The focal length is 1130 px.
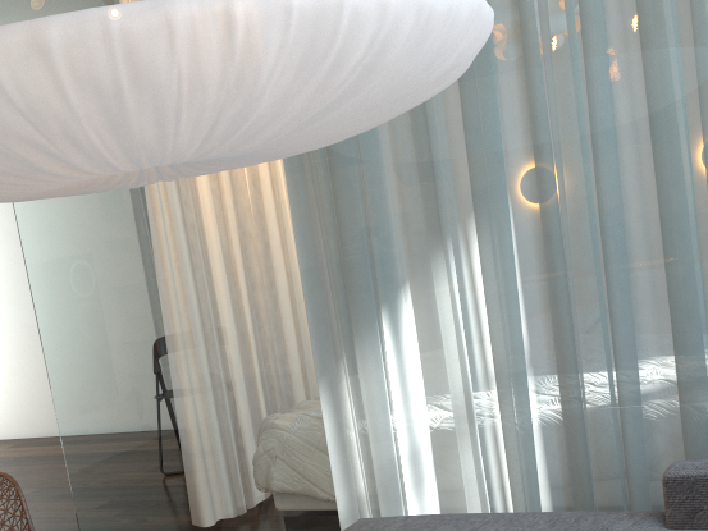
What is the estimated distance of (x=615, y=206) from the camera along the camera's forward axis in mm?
3136

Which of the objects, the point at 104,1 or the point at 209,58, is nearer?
the point at 209,58

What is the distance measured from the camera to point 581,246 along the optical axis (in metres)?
3.19

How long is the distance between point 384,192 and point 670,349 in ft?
3.07

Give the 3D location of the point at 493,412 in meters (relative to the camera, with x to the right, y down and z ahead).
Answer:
(0.41, 0.43, 3.35)

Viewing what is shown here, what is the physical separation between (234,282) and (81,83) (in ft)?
6.63

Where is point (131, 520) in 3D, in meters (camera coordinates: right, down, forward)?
(-0.81, 0.93, 4.02)

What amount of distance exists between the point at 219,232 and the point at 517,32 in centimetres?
113

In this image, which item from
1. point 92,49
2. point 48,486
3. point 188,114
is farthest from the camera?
point 48,486

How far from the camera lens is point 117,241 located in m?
3.90

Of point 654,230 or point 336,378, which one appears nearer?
point 654,230

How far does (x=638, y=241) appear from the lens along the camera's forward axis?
3.12 metres

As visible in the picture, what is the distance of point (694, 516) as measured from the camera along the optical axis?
2.75m

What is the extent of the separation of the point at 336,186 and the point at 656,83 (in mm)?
961

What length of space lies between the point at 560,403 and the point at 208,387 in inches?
47.6

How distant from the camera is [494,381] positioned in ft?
11.0

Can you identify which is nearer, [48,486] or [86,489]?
[86,489]

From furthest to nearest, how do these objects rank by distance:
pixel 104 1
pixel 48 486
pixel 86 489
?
pixel 48 486
pixel 86 489
pixel 104 1

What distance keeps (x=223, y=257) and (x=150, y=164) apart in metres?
1.65

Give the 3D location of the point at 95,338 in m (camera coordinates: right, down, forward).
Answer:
(-0.92, 0.26, 3.99)

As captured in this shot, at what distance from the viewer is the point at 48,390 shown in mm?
8492

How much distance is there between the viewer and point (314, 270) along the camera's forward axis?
3564 millimetres

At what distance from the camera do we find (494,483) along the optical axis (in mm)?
3371
